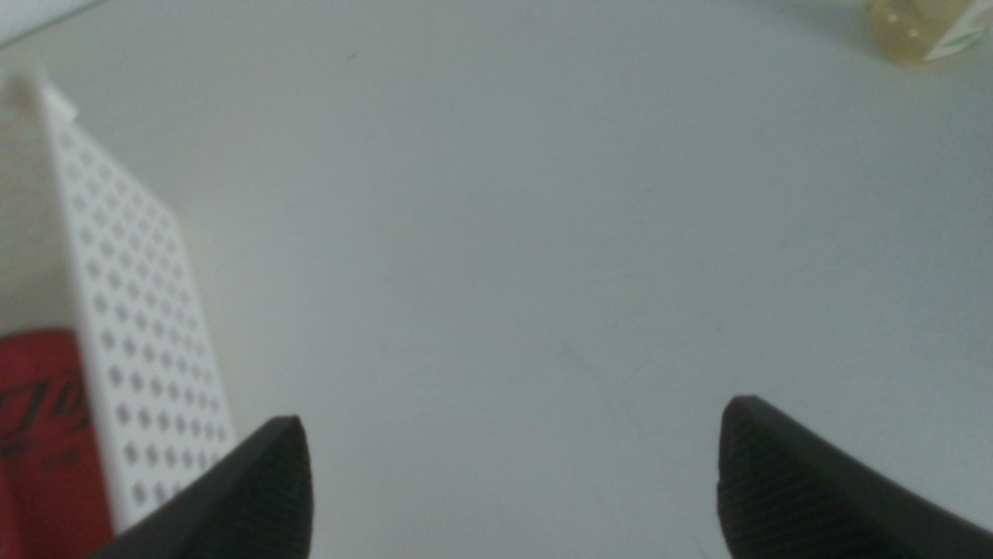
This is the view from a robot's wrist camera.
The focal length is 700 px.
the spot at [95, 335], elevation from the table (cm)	15
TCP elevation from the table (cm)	26
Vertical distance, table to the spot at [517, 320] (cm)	0
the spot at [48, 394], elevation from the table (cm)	5
